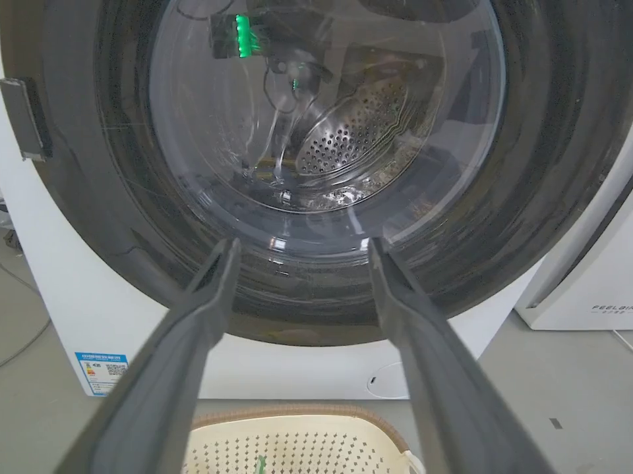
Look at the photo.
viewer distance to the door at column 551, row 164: 28.3 centimeters.
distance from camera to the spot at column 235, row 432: 39.8 centimeters.
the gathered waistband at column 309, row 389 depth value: No gathered waistband visible.
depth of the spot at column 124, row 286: 36.9 centimeters.
